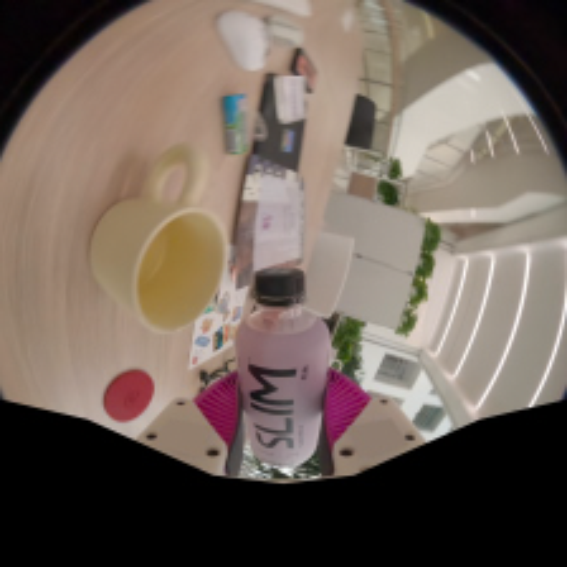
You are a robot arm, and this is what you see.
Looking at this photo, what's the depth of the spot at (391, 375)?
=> 535.4 cm
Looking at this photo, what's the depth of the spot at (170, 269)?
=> 18.9 cm
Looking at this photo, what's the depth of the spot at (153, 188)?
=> 16.5 cm
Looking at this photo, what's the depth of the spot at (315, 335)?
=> 10.6 cm
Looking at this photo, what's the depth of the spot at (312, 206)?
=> 65.7 cm
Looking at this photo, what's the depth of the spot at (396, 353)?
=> 547.4 cm
